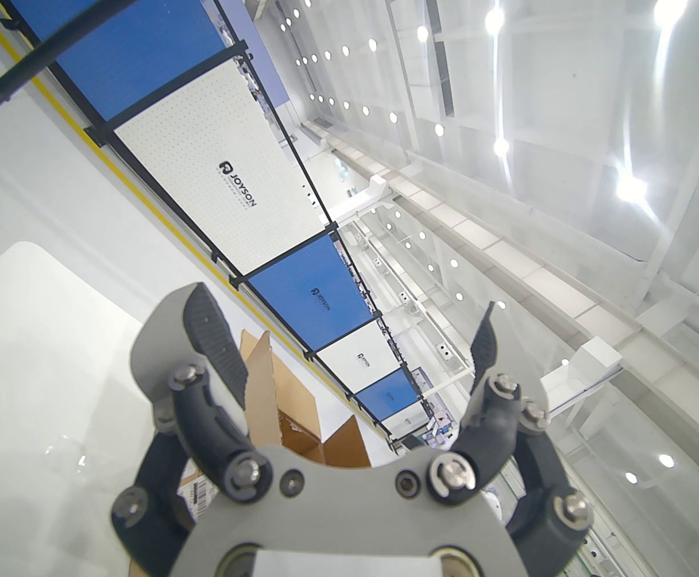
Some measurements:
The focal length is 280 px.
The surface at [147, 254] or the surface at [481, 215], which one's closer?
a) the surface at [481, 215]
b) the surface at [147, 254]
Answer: b) the surface at [147, 254]
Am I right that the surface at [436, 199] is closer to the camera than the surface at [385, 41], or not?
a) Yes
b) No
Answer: b) No
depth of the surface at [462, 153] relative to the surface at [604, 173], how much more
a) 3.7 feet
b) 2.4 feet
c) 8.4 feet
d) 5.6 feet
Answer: c) 8.4 feet
